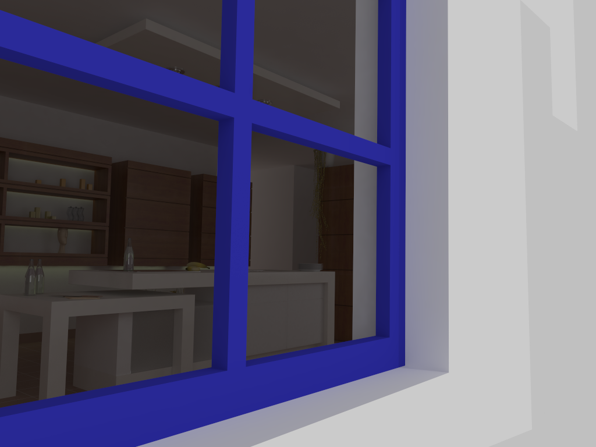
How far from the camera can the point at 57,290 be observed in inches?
220

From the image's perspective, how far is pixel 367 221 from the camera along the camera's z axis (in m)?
1.02

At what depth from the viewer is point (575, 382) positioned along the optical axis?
1.61 m

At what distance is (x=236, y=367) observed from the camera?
624 millimetres

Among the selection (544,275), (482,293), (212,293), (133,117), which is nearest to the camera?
(482,293)

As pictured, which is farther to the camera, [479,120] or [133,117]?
[133,117]

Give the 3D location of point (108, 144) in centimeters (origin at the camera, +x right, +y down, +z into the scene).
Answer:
(-224, -94, 609)

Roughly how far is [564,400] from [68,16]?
357cm

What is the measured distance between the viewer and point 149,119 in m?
5.99

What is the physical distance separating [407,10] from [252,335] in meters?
3.37

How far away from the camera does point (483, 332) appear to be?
1023 millimetres

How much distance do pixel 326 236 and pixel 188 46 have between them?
3027 millimetres

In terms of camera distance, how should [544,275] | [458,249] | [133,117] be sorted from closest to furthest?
1. [458,249]
2. [544,275]
3. [133,117]

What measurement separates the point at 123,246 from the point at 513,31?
525 cm

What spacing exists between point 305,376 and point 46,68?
50 cm

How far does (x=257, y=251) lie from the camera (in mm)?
9122

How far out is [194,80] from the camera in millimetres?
589

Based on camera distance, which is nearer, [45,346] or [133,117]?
[45,346]

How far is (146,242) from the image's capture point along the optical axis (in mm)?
6021

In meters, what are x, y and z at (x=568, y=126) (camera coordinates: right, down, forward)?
(0.87, -0.31, 1.65)

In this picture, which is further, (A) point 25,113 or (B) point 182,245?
(B) point 182,245

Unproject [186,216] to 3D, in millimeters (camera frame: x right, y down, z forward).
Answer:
(-1398, -91, 6475)

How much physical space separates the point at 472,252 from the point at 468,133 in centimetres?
23
